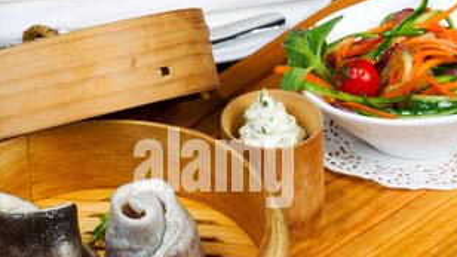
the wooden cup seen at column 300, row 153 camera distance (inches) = 27.9
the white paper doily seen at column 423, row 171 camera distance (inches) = 30.8
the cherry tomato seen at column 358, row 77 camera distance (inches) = 30.4
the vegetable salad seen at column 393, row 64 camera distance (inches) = 30.8
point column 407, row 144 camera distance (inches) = 30.4
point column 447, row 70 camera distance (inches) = 31.5
